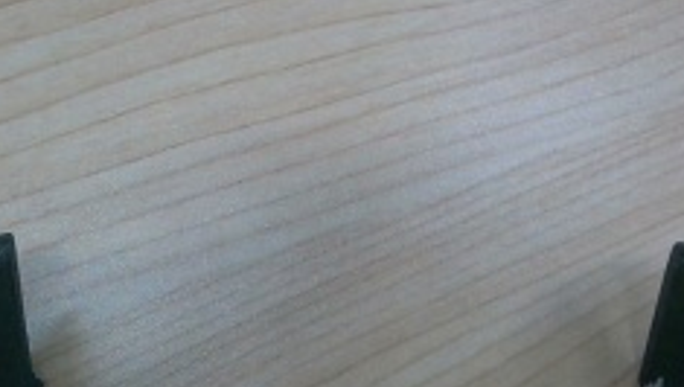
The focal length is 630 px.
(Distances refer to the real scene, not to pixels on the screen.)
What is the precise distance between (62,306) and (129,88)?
0.046m

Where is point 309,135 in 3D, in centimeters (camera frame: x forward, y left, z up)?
(12.7, 0.7, 1.1)

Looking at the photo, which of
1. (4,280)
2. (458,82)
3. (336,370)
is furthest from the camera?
(458,82)

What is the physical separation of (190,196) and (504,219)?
0.199 feet

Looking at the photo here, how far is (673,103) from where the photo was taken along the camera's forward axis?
0.143 m

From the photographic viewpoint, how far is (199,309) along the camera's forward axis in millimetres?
110

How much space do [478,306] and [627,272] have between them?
3.1 cm

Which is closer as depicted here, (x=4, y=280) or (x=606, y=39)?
(x=4, y=280)

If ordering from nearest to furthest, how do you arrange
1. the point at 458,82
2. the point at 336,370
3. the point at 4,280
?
1. the point at 4,280
2. the point at 336,370
3. the point at 458,82

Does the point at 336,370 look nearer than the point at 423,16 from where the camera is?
Yes

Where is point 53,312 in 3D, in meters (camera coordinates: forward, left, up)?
(0.106, 0.051, -0.021)

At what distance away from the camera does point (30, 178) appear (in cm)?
11.4

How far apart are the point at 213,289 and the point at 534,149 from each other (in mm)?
70

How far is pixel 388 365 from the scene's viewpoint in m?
0.112

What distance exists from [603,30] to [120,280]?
11.6 cm

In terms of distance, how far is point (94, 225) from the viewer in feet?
0.370

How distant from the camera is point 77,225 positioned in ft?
0.368

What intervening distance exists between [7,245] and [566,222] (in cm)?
10.0

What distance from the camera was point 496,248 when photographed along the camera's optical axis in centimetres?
12.3

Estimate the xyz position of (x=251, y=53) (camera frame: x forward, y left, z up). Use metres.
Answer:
(0.132, 0.019, 0.029)

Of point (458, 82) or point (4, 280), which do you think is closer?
point (4, 280)

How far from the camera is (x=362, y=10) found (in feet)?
0.461

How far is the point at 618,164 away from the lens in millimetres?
135
